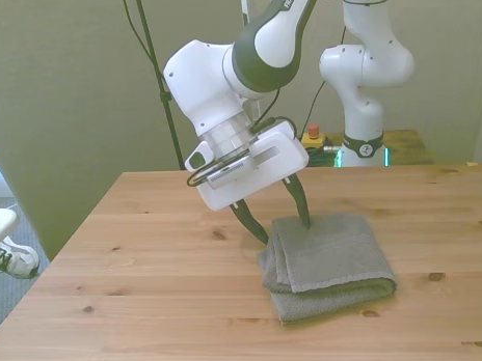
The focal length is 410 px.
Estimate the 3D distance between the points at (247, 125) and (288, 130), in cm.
6.6
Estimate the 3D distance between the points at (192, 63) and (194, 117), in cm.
8.0
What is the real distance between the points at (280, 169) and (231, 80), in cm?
16.0
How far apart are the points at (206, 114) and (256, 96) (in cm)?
8.8
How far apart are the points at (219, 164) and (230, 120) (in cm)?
8.2
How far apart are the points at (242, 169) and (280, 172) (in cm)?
6.7
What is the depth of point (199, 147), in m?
0.658
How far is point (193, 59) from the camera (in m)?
0.612
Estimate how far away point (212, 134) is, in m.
0.635
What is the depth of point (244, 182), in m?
0.685
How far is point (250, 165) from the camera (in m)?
0.674
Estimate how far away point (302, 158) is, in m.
0.651
